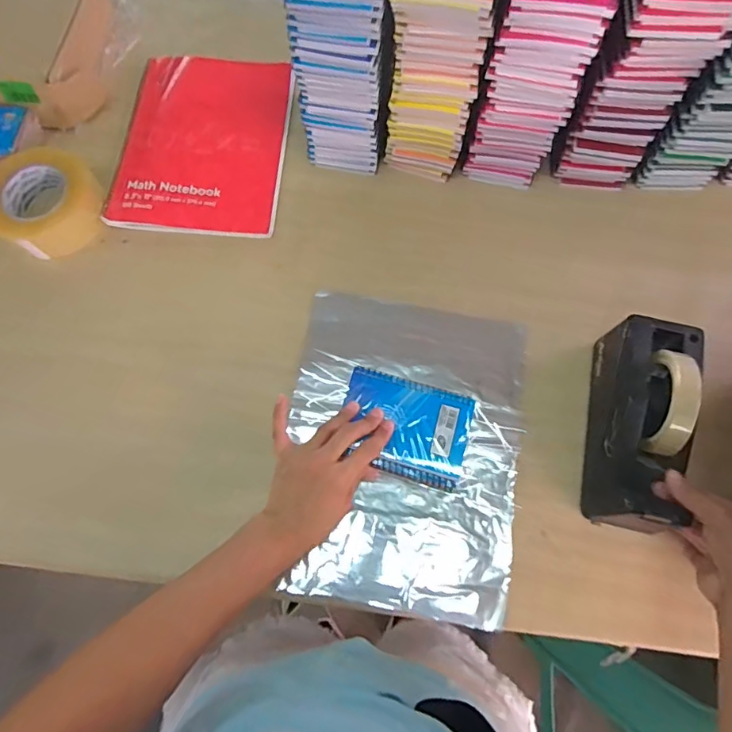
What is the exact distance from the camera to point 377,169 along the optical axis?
0.67 meters

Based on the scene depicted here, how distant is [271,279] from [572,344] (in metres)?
0.38

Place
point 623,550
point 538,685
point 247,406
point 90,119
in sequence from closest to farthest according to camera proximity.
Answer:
point 623,550 → point 247,406 → point 90,119 → point 538,685

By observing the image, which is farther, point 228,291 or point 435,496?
point 228,291

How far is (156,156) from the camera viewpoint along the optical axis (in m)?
0.66

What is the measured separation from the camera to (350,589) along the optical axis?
1.746 ft

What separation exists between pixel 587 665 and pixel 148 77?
1427 mm

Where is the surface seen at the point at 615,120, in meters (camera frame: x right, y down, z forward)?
(0.289, -0.285, 0.560)

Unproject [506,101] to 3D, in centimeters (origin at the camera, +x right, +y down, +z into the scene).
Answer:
(15.3, -28.9, 52.7)

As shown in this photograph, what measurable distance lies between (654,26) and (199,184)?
21.20 inches

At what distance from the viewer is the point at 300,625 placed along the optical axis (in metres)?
0.68

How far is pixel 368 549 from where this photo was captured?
0.54m

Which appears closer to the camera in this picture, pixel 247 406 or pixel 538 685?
pixel 247 406

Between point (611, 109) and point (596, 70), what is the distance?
0.05 metres

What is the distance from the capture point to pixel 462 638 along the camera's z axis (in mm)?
680

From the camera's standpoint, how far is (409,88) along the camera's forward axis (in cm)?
53.9

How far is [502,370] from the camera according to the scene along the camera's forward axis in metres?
0.60

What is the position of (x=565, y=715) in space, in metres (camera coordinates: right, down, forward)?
(0.498, 0.867, 1.331)

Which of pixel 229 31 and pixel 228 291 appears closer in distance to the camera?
pixel 228 291

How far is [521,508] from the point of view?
55.0 centimetres

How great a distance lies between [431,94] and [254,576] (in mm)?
516

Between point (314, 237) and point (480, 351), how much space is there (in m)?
0.26

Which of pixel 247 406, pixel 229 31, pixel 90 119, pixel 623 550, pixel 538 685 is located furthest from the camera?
pixel 538 685
